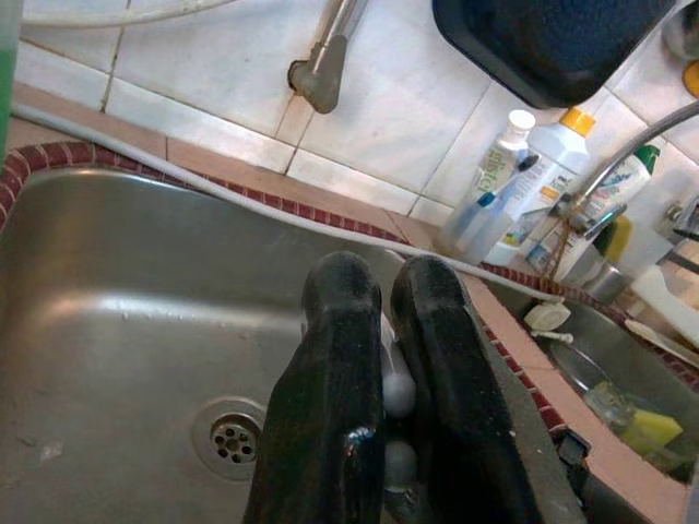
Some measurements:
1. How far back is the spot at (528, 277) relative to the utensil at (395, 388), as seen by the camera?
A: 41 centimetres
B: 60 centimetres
B: 60 centimetres
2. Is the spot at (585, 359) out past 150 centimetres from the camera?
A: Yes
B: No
B: No
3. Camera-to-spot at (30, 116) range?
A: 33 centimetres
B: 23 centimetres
A: 33 centimetres
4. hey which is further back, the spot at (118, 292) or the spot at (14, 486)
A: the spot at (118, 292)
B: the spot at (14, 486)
A: the spot at (118, 292)
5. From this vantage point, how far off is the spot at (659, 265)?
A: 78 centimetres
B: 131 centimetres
A: 78 centimetres
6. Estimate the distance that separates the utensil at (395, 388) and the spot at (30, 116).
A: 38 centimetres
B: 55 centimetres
A: 38 centimetres
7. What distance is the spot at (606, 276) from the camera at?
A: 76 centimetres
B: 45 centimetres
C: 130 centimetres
A: 76 centimetres
